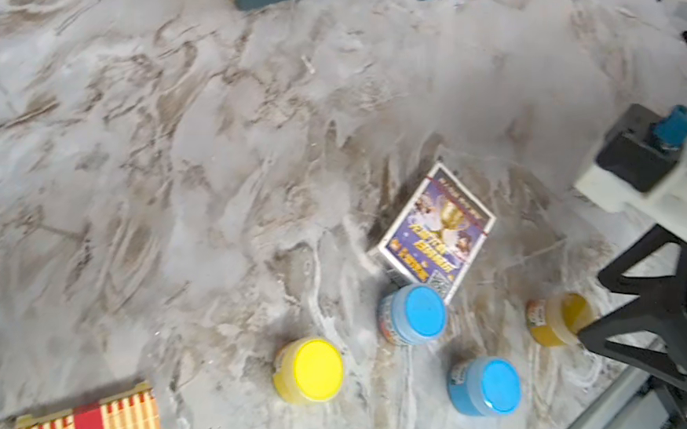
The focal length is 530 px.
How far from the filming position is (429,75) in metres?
0.45

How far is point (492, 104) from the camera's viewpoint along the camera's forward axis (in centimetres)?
47.0

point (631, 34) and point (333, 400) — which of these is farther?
point (631, 34)

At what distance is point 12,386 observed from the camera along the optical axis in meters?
0.26

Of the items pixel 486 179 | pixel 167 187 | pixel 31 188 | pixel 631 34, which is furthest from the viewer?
pixel 631 34

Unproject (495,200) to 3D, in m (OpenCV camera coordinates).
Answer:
(0.121, -0.012, 0.440)

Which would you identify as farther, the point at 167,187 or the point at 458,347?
the point at 458,347

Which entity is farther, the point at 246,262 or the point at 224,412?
the point at 246,262

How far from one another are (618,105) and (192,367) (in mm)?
477

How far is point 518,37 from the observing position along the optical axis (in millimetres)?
516

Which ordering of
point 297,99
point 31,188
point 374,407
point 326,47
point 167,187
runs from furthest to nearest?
1. point 326,47
2. point 297,99
3. point 374,407
4. point 167,187
5. point 31,188

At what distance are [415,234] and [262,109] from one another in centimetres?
13.5

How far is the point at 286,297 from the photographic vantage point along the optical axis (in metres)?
0.34

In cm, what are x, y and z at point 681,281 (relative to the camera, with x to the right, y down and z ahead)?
(18.7, 3.3, 31.2)

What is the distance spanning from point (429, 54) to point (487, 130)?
7.9 cm

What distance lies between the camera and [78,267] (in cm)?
28.8

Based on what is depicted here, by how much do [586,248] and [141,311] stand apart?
364 millimetres

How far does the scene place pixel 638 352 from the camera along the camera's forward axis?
354mm

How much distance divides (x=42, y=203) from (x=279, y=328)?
0.15m

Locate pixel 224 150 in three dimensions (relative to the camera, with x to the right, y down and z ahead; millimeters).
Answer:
(-81, -41, 346)

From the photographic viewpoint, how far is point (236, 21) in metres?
0.38

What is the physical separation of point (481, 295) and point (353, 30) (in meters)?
0.22

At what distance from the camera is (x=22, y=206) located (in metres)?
0.28
